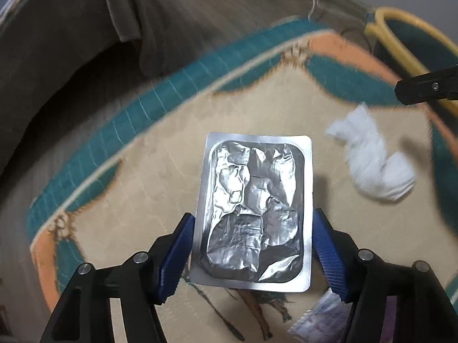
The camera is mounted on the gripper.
The silver foil blister pack located at (254, 205) is approximately 6.5 cm in width.
distance from the patterned rug located at (292, 78) to the silver foil blister pack located at (254, 205) is roughly 14.4 cm
Of the pair the silver foil blister pack located at (254, 205) and the patterned rug located at (292, 78), the one farther out is the patterned rug.
